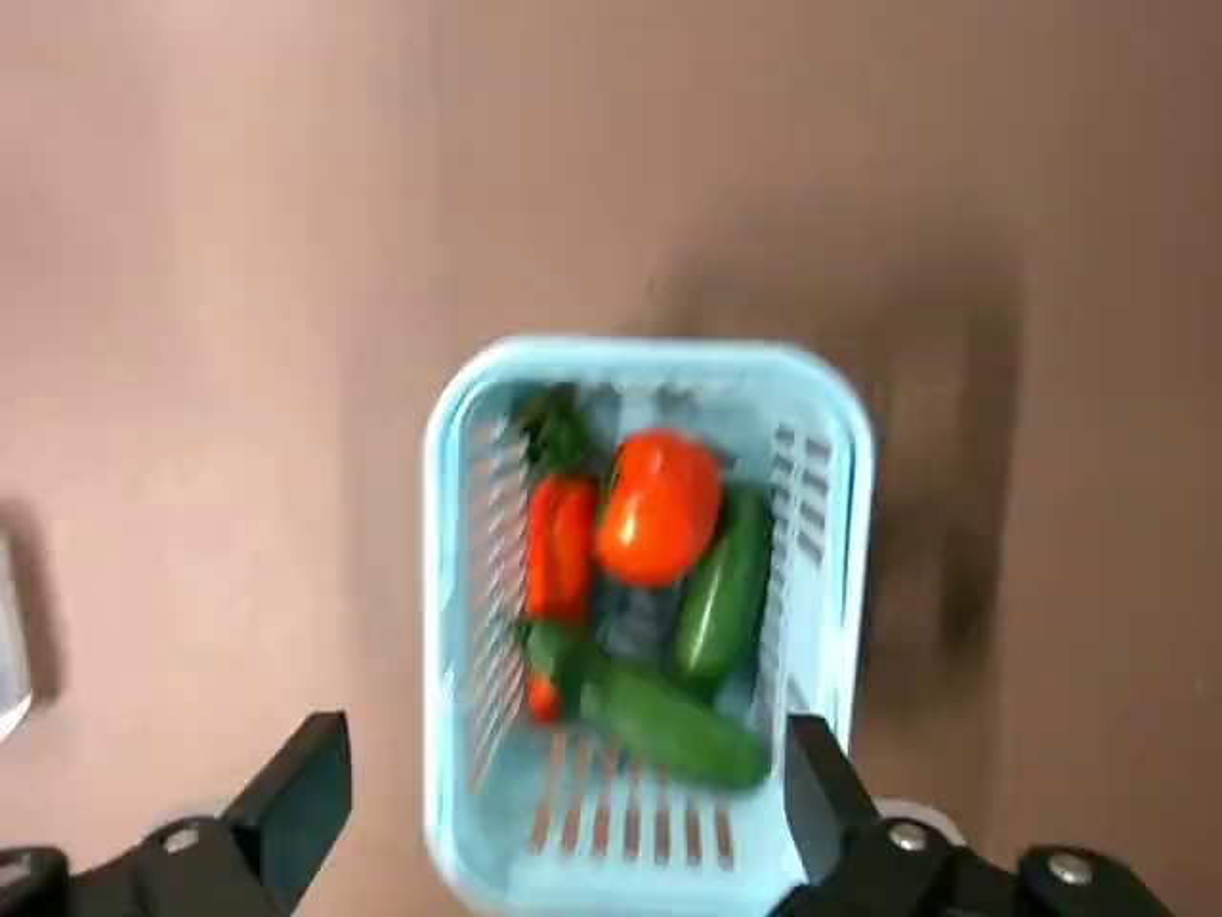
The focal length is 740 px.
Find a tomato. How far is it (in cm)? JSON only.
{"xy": [661, 507], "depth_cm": 40.6}
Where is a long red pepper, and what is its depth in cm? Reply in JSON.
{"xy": [556, 545], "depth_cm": 45.0}
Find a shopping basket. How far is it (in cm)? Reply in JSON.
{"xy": [453, 629], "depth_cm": 35.2}
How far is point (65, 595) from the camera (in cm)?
51.5
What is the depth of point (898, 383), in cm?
46.7
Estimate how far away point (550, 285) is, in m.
0.469
